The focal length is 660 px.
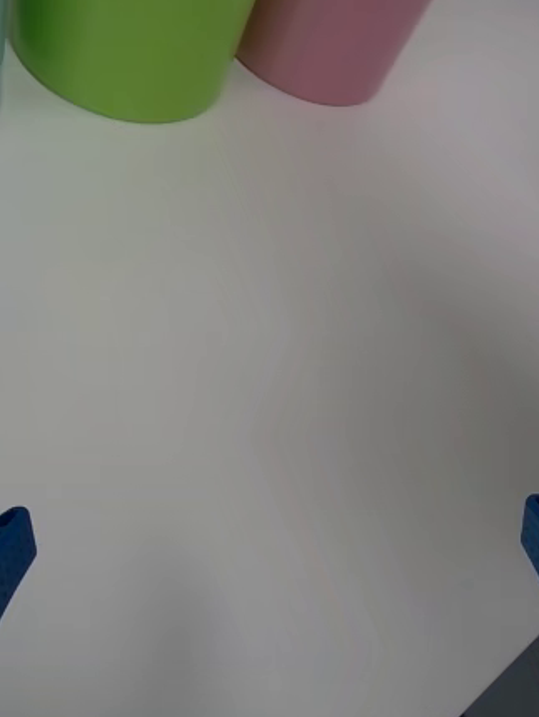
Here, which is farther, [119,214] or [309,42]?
[309,42]

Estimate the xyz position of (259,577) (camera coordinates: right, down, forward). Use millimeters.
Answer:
(-4, 92, 280)

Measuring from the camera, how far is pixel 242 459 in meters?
0.31

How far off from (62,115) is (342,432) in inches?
10.12

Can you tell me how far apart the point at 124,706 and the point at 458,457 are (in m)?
0.20

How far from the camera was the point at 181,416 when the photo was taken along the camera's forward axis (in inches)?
12.39

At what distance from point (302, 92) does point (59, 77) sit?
0.588 ft

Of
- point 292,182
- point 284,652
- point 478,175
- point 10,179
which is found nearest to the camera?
point 284,652

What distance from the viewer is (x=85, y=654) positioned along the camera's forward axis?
246mm

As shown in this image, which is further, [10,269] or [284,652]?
[10,269]

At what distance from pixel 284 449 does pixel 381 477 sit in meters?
0.05

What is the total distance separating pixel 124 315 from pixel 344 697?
0.20 meters

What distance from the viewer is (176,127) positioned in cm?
42.5

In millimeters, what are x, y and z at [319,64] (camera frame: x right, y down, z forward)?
(36, -211, 461)

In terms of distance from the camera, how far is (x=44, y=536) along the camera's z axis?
0.870 feet

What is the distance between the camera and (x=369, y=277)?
409mm

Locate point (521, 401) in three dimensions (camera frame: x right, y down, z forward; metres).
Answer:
(0.151, 0.025, 0.389)

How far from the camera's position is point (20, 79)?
0.40 m

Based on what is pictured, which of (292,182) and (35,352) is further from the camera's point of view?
(292,182)

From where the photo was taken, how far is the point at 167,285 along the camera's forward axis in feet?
1.17

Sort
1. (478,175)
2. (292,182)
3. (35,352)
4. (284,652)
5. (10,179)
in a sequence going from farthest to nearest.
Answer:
(478,175) → (292,182) → (10,179) → (35,352) → (284,652)

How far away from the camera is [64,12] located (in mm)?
359

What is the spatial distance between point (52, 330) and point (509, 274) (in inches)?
12.23
